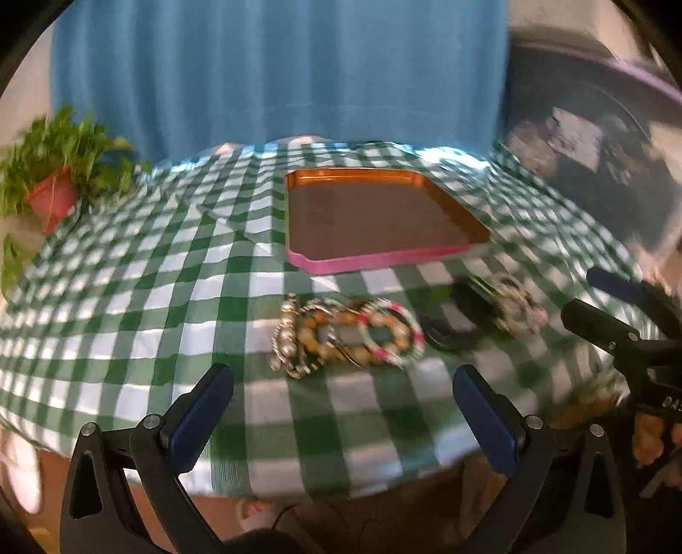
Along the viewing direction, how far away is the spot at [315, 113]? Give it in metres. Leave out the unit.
0.537
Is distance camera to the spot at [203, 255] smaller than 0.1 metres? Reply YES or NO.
NO
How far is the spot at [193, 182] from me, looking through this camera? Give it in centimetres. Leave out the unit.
43.1
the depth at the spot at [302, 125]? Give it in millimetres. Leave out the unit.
562
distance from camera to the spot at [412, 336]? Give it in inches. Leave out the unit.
7.7
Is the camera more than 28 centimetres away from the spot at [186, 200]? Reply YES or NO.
YES
